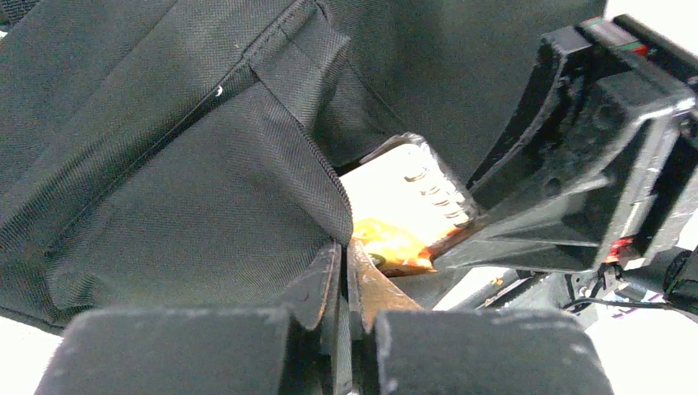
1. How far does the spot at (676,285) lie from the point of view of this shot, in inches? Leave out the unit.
15.6
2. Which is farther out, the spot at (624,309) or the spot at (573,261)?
spot at (624,309)
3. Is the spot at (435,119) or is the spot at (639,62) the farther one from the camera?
spot at (435,119)
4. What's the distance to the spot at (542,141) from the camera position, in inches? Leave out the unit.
6.4
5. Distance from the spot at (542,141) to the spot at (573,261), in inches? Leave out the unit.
2.6
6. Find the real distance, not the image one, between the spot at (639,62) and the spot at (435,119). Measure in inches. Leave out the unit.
5.1
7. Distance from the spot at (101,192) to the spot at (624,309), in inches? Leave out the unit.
25.2
